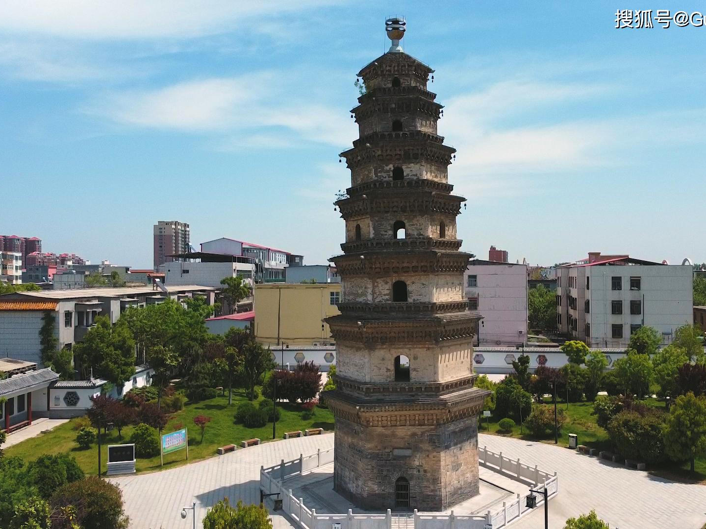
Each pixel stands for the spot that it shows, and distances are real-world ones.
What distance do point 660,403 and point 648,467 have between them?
43.8 ft

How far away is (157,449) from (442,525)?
1877 centimetres

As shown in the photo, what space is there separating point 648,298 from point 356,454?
47.3m

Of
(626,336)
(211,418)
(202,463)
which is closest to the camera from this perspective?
(202,463)

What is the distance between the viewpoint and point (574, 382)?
1751 inches

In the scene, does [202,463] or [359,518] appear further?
[202,463]

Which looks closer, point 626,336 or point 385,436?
point 385,436

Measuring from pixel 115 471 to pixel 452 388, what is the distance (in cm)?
1850

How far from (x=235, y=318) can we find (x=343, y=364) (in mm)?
43006

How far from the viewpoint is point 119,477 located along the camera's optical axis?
30982mm

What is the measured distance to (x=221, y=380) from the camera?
47.2 metres

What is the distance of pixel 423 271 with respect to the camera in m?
24.5

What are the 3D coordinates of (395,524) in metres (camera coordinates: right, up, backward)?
(1.65, -9.92, -22.83)

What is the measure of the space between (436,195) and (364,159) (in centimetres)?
359

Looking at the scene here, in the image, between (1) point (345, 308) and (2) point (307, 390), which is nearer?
(1) point (345, 308)

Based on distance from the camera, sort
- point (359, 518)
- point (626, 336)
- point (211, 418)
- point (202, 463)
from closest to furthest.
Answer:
point (359, 518) < point (202, 463) < point (211, 418) < point (626, 336)

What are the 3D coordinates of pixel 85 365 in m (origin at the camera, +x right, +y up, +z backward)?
(-19.94, -7.56, -45.87)

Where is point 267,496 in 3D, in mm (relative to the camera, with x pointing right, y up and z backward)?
(-3872, -10559, -27544)

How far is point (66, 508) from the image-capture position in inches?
865

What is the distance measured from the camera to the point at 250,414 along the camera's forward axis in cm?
4059

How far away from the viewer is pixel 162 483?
30.0 meters

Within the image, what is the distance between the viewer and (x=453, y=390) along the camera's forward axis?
24.9m

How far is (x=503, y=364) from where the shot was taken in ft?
179
